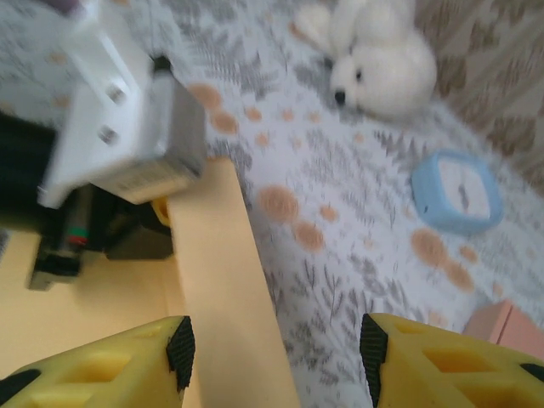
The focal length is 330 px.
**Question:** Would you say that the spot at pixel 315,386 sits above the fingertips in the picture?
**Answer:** No.

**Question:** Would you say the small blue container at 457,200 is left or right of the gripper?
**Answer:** Right, judging by the image.

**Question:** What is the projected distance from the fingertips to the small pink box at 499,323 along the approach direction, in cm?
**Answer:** 13.8 centimeters forward.

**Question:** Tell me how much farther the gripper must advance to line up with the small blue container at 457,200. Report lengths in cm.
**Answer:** Around 26.1 centimeters to go.

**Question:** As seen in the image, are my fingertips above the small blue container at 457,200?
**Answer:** No.

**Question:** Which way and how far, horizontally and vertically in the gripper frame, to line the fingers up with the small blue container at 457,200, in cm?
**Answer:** Go 20.3 centimeters right and 7.9 centimeters down.

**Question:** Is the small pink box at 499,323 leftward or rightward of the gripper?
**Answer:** From what I can see, right.

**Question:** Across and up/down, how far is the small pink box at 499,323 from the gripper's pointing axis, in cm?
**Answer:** Move 19.1 centimeters right and 13.8 centimeters down.

